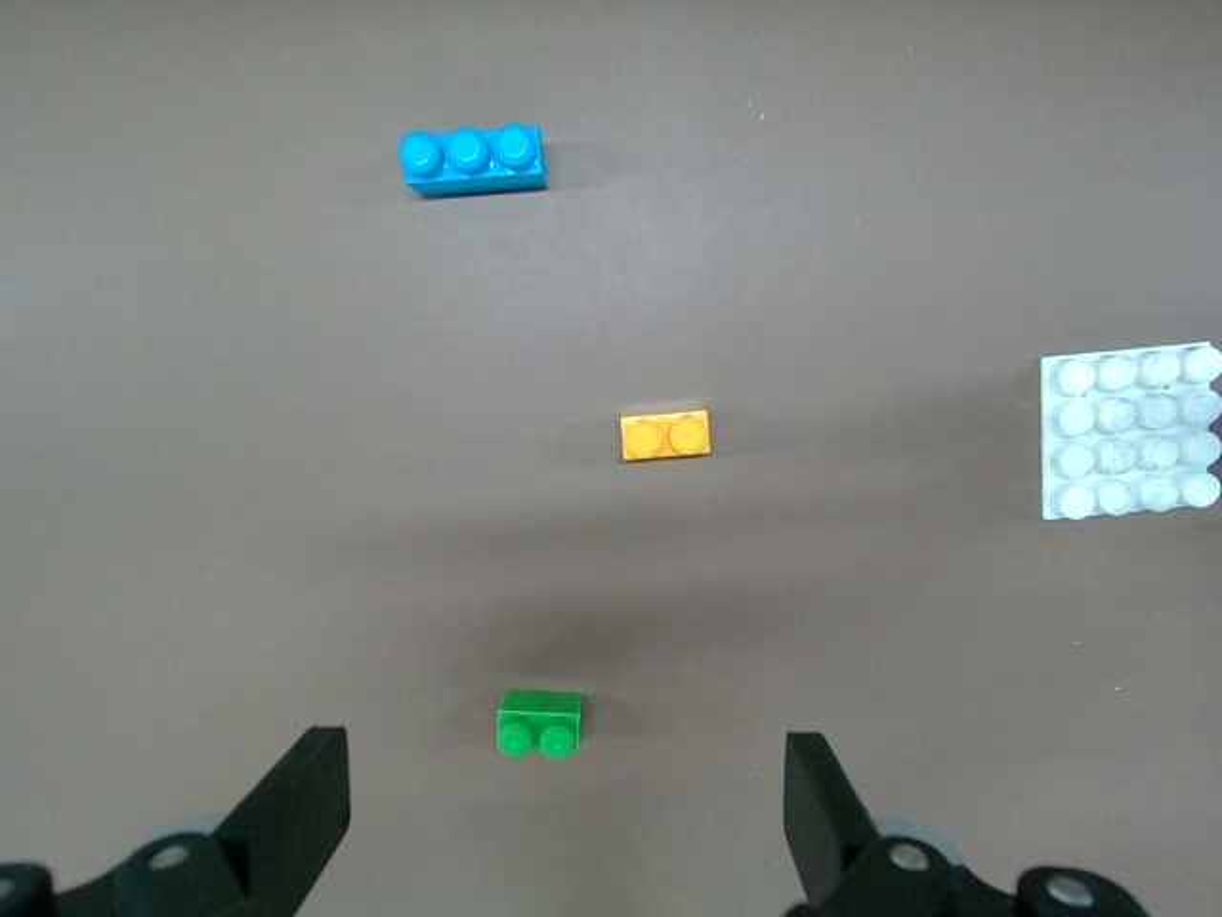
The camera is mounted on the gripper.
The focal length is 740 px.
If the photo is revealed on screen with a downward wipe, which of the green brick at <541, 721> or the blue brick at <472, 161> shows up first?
the blue brick
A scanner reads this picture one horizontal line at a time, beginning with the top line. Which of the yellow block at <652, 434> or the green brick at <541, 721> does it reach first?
the yellow block
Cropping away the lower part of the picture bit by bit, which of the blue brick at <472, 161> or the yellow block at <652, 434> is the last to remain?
the blue brick
